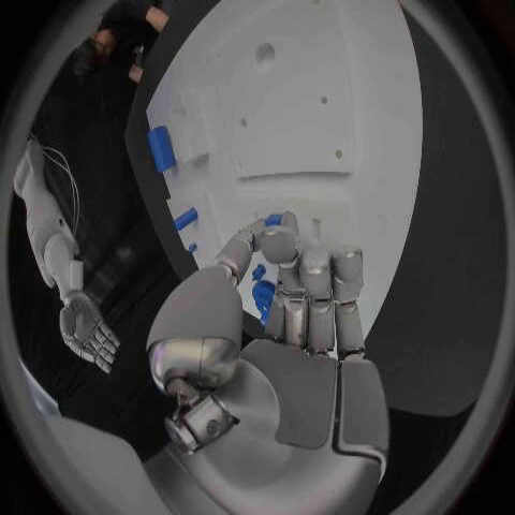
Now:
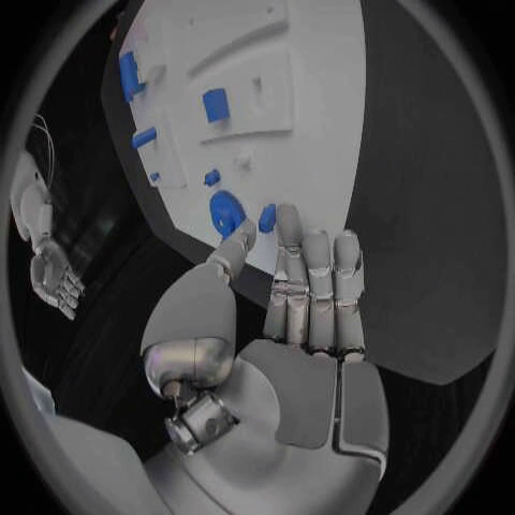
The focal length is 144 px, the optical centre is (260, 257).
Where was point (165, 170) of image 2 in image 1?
[204, 244]
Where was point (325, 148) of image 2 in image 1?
[365, 277]
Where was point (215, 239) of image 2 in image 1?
[251, 309]
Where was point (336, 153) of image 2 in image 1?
[373, 281]
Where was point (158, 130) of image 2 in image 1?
[198, 212]
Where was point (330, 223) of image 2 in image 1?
[361, 321]
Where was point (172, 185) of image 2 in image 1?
[211, 260]
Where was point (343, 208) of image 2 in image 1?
[373, 314]
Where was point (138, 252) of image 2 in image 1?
[158, 287]
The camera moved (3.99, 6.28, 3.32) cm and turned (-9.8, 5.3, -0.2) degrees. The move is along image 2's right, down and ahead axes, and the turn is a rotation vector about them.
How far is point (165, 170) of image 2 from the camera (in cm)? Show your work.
Same point in image 1: (204, 244)
Lens distortion: too large to triangulate
Estimated depth: about 19.9 cm
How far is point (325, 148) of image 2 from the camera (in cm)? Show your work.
Same point in image 1: (365, 277)
Lens distortion: too large to triangulate
Estimated depth: about 9.3 cm
